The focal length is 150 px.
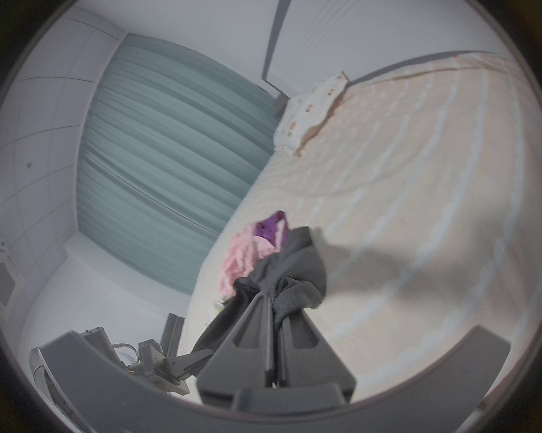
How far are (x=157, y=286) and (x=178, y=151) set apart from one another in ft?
7.691

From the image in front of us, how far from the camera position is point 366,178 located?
0.247 meters

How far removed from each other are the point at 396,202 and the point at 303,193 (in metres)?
0.278

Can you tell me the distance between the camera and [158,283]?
2.132 m

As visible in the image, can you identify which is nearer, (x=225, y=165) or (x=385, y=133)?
(x=385, y=133)

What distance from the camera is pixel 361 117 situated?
13.33 inches

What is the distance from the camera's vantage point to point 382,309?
130 millimetres

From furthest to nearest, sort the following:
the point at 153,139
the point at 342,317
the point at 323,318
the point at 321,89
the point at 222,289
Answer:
the point at 153,139 > the point at 321,89 > the point at 222,289 > the point at 323,318 > the point at 342,317

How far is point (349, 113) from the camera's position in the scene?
406 mm

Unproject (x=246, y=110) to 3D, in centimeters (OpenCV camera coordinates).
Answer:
(-24.6, -109.1, 127.5)

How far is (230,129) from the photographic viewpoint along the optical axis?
1.342 meters

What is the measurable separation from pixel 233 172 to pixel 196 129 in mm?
611

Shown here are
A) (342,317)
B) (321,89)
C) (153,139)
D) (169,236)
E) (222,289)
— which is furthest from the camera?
(169,236)

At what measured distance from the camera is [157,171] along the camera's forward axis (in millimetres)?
1385

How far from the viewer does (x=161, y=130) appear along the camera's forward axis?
3.927ft

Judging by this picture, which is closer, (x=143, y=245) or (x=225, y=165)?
(x=225, y=165)

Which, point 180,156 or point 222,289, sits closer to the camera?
point 222,289

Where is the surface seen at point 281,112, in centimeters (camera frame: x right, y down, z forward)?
(10.5, -99.1, 119.9)

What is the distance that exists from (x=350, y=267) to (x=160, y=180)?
195.0 cm

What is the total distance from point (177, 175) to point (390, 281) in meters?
1.863

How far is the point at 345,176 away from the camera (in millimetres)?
303

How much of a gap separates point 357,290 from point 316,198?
0.244 meters

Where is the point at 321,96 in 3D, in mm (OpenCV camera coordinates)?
(228, -538, 518)
